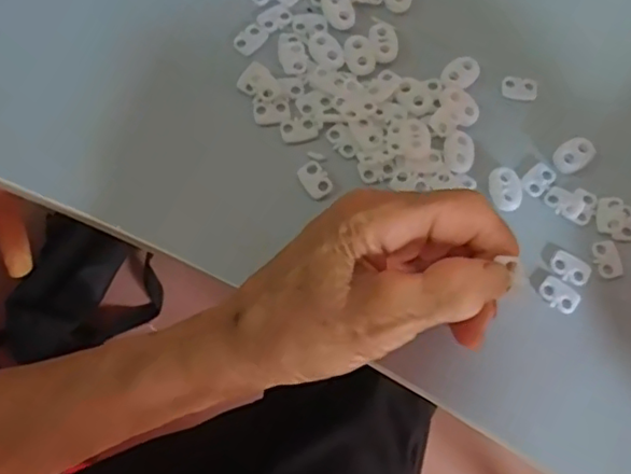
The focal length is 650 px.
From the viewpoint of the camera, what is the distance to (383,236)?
0.243 metres

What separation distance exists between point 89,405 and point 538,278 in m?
0.205

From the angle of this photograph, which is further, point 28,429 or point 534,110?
point 534,110

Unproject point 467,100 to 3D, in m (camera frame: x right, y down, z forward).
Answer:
(0.076, -0.068, 0.326)

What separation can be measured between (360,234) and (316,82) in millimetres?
117

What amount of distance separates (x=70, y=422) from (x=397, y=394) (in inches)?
8.94

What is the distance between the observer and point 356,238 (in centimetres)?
24.1

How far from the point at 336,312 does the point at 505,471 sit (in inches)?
31.67

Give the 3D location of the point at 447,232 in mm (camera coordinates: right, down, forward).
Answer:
(50, -2, 249)

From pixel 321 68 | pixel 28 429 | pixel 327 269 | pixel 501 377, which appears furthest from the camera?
pixel 321 68

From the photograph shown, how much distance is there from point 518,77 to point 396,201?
141mm

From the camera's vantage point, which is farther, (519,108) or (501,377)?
(519,108)

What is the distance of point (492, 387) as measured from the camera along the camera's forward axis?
297mm

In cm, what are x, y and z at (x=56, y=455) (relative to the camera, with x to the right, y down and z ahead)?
(-10.7, 9.0, 27.1)

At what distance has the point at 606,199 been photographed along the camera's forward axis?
0.317 m

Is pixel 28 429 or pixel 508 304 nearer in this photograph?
pixel 28 429

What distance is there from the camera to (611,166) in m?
0.327

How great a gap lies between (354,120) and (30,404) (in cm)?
19.2

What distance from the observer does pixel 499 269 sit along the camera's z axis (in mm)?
249

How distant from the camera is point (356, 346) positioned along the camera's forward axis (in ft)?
0.766

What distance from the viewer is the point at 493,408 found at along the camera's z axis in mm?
296

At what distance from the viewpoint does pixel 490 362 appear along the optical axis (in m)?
0.299

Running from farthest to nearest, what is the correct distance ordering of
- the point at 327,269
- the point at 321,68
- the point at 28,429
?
the point at 321,68, the point at 28,429, the point at 327,269
